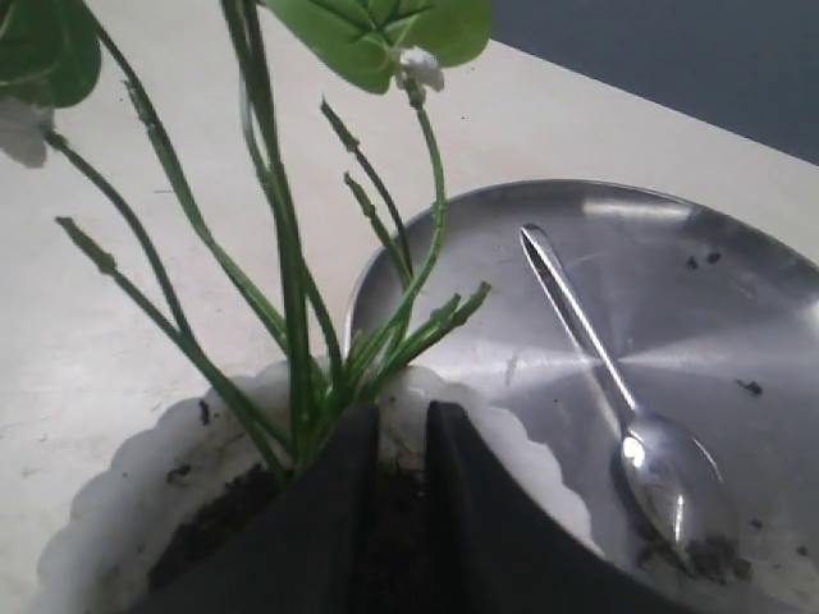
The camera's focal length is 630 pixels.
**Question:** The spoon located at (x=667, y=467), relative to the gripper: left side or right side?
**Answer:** right

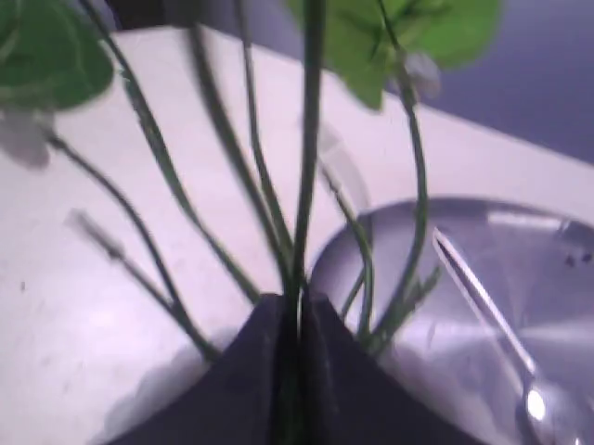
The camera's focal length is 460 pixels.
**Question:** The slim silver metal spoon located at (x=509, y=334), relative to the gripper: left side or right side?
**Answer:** right

